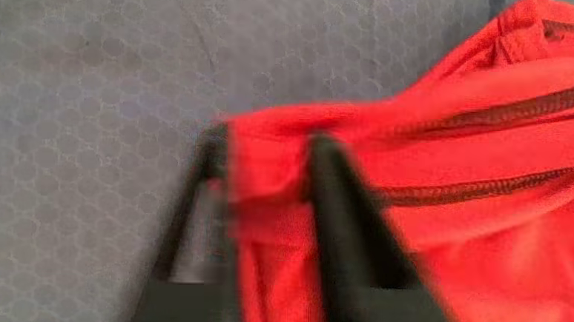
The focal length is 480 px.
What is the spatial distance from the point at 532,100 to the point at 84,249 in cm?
16.8

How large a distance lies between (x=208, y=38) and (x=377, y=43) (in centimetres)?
6.8

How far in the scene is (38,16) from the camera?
0.149 m

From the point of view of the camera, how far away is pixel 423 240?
6.56 inches

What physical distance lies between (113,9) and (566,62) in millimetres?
172

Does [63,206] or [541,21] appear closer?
[63,206]

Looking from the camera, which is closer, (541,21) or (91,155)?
(91,155)

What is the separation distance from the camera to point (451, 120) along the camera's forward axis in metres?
0.175

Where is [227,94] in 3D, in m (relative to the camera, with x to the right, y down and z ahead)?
(-0.022, -0.024, 0.171)

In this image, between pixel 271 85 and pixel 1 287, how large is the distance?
11.2cm

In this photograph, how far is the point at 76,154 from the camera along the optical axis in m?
0.150

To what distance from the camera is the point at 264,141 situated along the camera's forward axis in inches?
5.98

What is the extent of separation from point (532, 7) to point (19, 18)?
19.9 centimetres

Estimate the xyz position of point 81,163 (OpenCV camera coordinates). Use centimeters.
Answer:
(-6.7, 0.1, 15.1)

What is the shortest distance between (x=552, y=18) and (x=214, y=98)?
14.6 centimetres

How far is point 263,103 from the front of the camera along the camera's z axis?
6.90 inches

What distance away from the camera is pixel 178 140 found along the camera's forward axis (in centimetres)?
16.3

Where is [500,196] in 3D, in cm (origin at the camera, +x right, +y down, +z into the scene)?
(7.4, 1.2, 17.9)

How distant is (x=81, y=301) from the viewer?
0.492 feet

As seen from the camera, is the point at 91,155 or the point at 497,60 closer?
the point at 91,155

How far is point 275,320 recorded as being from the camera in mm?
148
